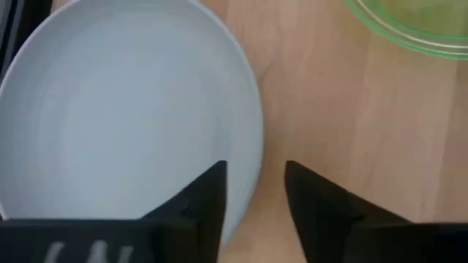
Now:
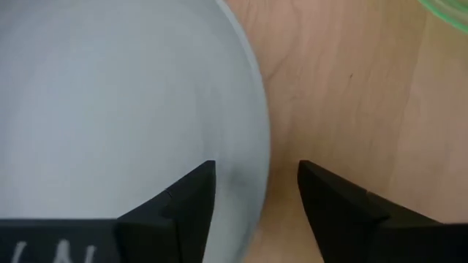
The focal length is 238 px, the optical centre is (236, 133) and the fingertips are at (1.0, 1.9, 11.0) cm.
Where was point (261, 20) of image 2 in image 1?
[253, 36]
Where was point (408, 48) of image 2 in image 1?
[359, 53]
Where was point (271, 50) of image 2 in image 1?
[262, 58]
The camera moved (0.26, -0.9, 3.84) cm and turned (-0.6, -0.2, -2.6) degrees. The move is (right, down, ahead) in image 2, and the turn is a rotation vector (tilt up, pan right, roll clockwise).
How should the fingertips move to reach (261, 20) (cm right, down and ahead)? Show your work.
Match in image 1: (253, 36)
Lens distortion: small
Corrected for the turn = (253, 36) rotated by (0.6, 0.2, 2.6) degrees = (258, 34)
Parallax in y = 34 − 20 = 14 px
Pixels from centre = 34 − 133 = -99 px
Depth = (focal length × move down − pixels from centre × move ahead) / parallax = (238 × (-0.9) − (-99) × 3.84) / 14 = (-214.2 − (-380.16)) / 14 = 165.96 / 14 = 11.9 cm
Right of the camera = (x − centre x) × depth / focal length = (261 − 236) × 11.9 / 238 = 1.2 cm
Down from the camera = (y − centre y) × depth / focal length = (20 − 133) × 11.9 / 238 = -5.7 cm
Offset = (right, down, depth) − fingertips = (1.2, -5.7, 11.9) − (1.0, 1.9, 11.0) = (0.2, -7.6, 0.9) cm
Would closing now pinch that exact spot? no
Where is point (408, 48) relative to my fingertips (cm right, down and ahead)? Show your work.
Match in image 1: (359, 53)
Lens distortion: small
Corrected for the turn = (359, 53) rotated by (0.6, 0.2, 2.6) degrees = (364, 56)
Parallax in x = 364 − 408 = -44 px
Pixels from centre = 364 − 236 = 128 px
Depth = (focal length × move right − pixels from centre × move ahead) / parallax = (238 × 0.26 − 128 × 3.84) / (-44) = (61.88 − 491.52) / (-44) = -429.64 / (-44) = 9.8 cm
Right of the camera ≈ 7.2 cm
Down from the camera ≈ -3.6 cm
Offset = (right, down, depth) − fingertips = (7.2, -3.6, 9.8) − (1.0, 1.9, 11.0) = (6.2, -5.5, -1.2) cm
Would closing now pinch that exact spot? no
